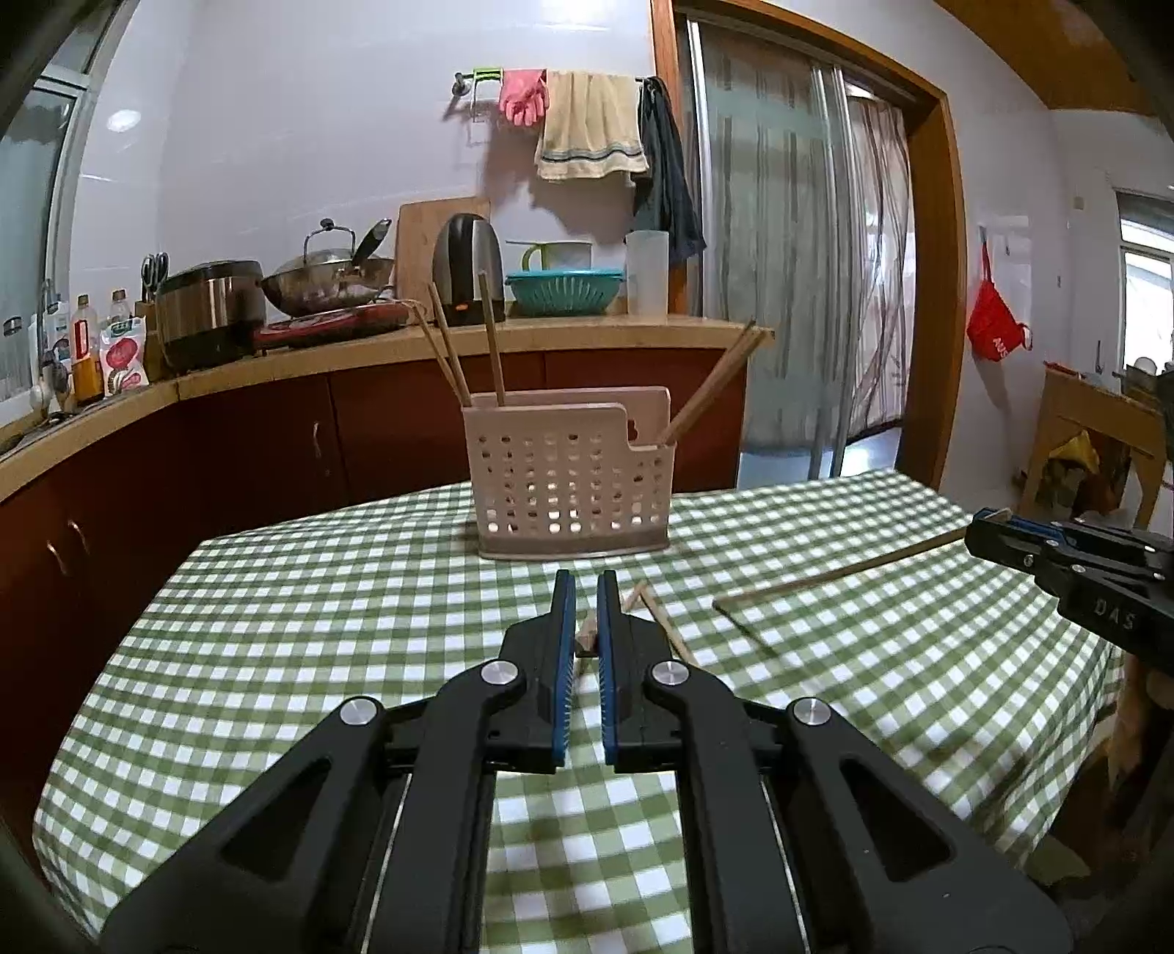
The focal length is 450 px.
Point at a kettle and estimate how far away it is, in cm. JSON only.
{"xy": [467, 243], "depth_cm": 74.2}
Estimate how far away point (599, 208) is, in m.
1.123
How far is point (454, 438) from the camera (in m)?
0.729
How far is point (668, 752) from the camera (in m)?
0.063
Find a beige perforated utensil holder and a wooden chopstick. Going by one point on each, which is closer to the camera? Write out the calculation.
Beige perforated utensil holder: at (560, 465), depth ≈ 38.1 cm
Wooden chopstick: at (454, 359), depth ≈ 34.6 cm
Comparison: 34.6 < 38.1
Closer: wooden chopstick
